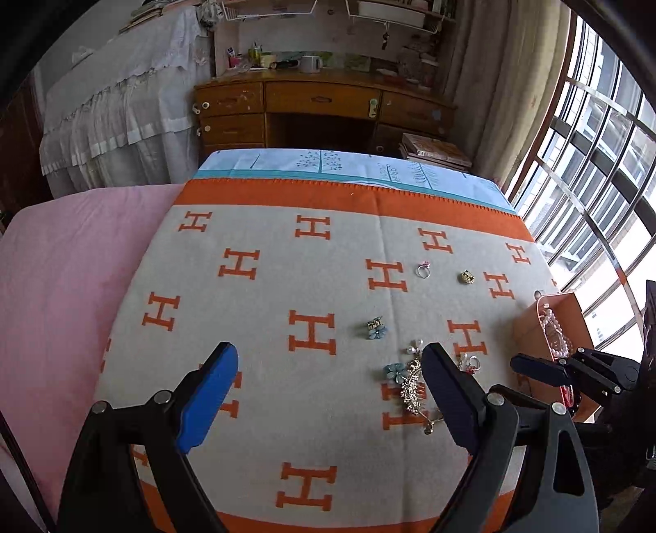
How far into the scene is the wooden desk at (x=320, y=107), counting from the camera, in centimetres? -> 90.5 cm
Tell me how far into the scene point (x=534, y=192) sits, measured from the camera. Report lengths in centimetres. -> 71.0 cm
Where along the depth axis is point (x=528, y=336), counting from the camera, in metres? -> 0.226 m
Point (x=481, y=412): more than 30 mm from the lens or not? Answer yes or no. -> yes
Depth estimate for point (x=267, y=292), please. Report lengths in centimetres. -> 26.8 cm
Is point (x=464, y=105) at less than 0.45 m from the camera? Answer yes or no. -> no
